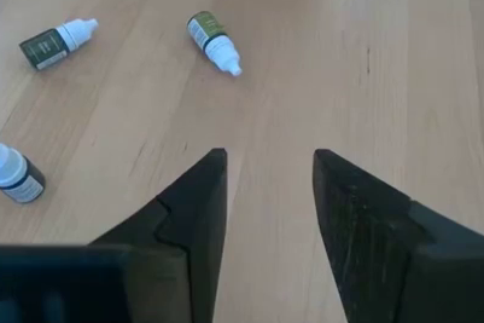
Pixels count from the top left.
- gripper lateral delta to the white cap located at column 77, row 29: 0.11 meters to the left.
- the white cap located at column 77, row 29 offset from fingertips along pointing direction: 0.15 meters.
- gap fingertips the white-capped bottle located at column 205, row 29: 0.16 meters.
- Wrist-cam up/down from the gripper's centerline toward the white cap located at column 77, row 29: Up.
